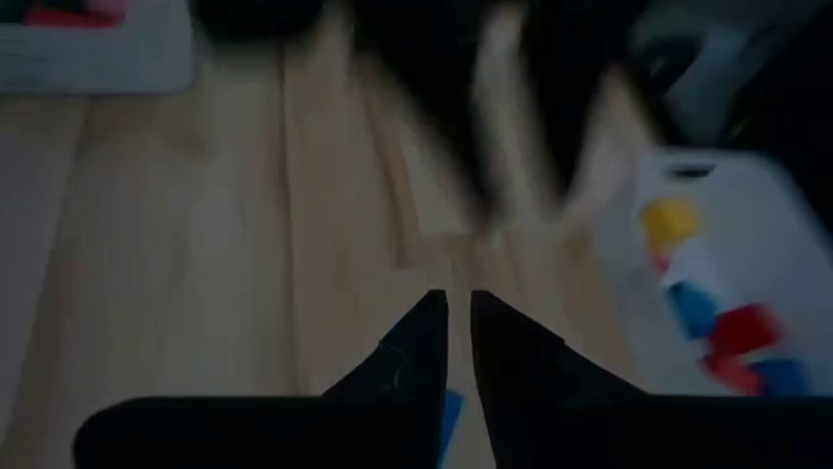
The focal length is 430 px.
Query: Width across the red block at pixel [747, 330], please. A rough figure will do.
Result: Just about 3 cm.
